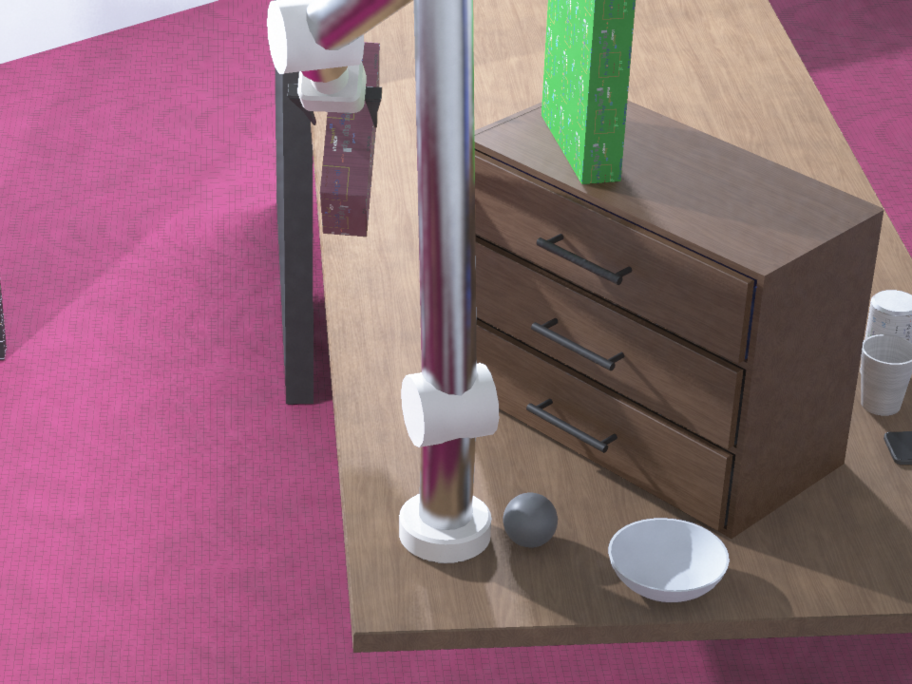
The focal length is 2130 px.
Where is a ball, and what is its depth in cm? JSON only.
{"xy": [530, 520], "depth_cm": 255.6}
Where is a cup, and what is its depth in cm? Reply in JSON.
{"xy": [884, 372], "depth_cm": 282.7}
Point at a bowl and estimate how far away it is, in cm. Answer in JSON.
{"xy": [668, 559], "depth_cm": 257.8}
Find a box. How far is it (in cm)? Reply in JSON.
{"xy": [350, 161], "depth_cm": 271.5}
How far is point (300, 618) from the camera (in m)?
3.460
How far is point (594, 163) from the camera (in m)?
2.595
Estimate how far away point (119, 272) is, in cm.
439.3
